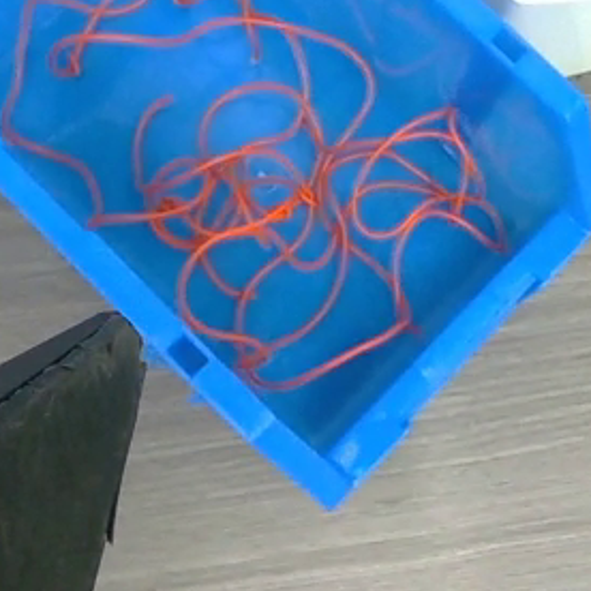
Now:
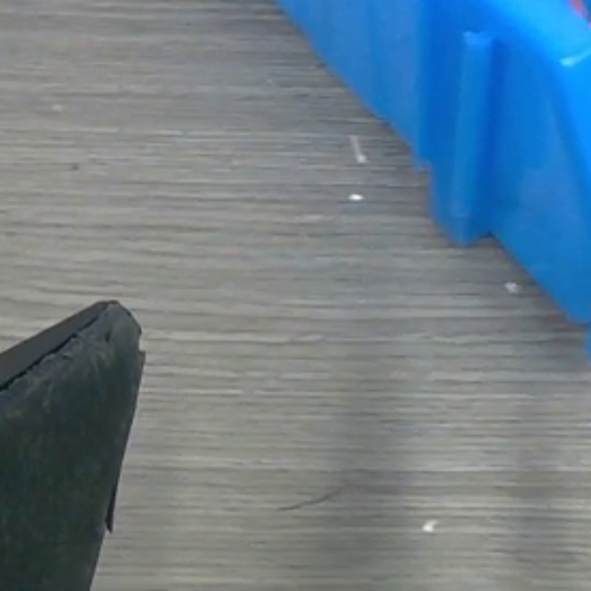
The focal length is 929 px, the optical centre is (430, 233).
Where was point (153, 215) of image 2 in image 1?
out of view
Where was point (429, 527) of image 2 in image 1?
out of view
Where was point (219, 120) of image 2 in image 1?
[13, 299]
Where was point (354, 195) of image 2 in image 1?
hidden
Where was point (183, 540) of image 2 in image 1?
out of view
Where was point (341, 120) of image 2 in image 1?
hidden
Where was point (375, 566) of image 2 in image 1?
out of view
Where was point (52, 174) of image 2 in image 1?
out of view
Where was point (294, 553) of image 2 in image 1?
out of view
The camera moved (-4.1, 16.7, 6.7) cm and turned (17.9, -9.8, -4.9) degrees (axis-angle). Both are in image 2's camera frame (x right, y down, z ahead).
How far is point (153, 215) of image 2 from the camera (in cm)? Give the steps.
Match in image 1: out of view, so can't triangulate
Estimated depth ≈ 28.3 cm
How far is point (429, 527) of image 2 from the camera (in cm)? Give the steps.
Match in image 1: out of view, so can't triangulate
Estimated depth ≈ 23.9 cm
